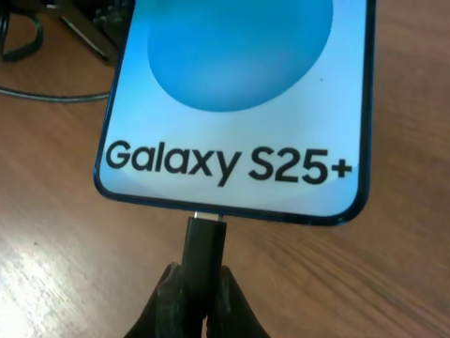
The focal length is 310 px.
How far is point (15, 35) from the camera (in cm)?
61.1
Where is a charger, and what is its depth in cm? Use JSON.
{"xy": [207, 246], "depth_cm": 8.4}
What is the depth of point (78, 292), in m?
0.34
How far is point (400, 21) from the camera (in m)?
0.36
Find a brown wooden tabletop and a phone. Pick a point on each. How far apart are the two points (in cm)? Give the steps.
Brown wooden tabletop: at (1, 234), depth ≈ 40.4 cm
Phone: at (234, 103), depth ≈ 8.4 cm
Gap across the image ≈ 30.0 cm
Depth gap = 40.4 − 8.4 = 32.0 cm
Total distance = √(gap across the image² + depth gap²) = √(30.0² + 32.0²) = 43.9 cm
